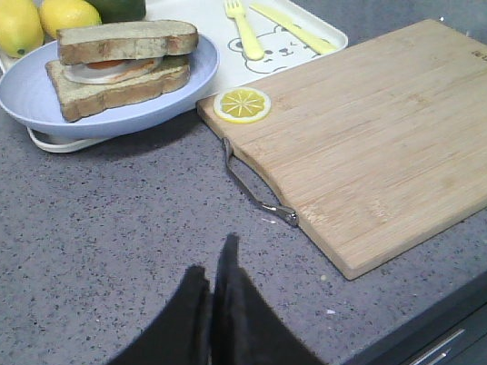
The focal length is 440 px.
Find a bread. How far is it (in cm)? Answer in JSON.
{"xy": [134, 40], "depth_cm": 42.0}
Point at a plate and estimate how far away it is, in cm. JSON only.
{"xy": [24, 91], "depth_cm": 47.0}
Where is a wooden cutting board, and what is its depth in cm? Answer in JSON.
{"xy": [382, 141], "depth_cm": 39.8}
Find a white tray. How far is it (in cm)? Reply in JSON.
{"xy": [236, 72], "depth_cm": 51.3}
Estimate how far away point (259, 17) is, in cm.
60.3
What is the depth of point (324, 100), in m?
0.445
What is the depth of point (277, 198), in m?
0.367
